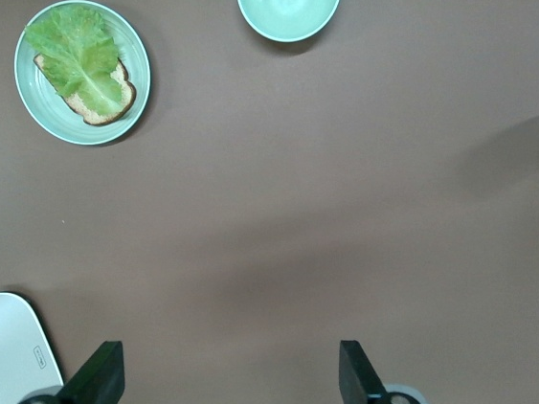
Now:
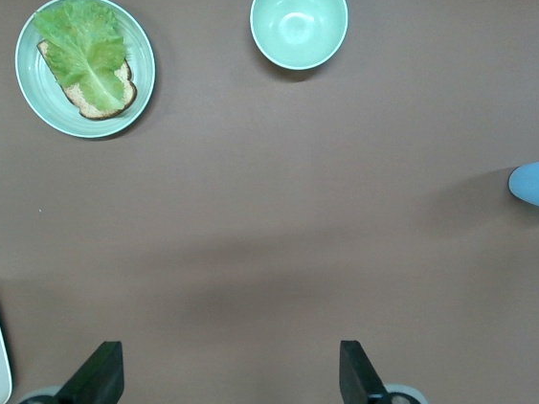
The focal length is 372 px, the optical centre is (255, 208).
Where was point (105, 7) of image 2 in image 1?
[91, 9]
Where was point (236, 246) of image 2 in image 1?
[257, 234]
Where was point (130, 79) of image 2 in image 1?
[127, 79]
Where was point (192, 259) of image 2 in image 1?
[215, 252]
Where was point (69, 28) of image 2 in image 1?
[60, 37]
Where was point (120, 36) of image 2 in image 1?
[109, 37]
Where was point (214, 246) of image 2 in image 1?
[235, 236]
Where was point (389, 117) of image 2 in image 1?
[402, 76]
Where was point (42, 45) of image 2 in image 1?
[38, 59]
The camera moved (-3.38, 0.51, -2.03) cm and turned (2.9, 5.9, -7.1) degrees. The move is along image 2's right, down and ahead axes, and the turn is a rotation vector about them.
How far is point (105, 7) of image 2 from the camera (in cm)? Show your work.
Same point in image 1: (91, 9)
Lens distortion: small
With the camera's turn undone = (91, 9) rotated by (-2.9, -5.9, 7.1) degrees = (74, 2)
Parallax in x = 74 - 105 = -31 px
Pixels from centre = 74 - 255 = -181 px
Depth = (focal length · move right - pixels from centre · move ahead) / parallax = (372 · (-3.38) - (-181) · (-2.03)) / (-31) = (-1257.36 - 367.43) / (-31) = -1624.79 / (-31) = 52.4 cm
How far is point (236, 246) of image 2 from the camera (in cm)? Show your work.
Same point in image 1: (257, 234)
Lens distortion: small
With the camera's turn undone = (257, 234) rotated by (-2.9, -5.9, 7.1) degrees = (214, 251)
Parallax in x = 214 - 236 = -22 px
Pixels from centre = 214 - 255 = -41 px
Depth = (focal length · move right - pixels from centre · move ahead) / parallax = (372 · (-3.38) - (-41) · (-2.03)) / (-22) = (-1257.36 - 83.23) / (-22) = -1340.59 / (-22) = 60.9 cm
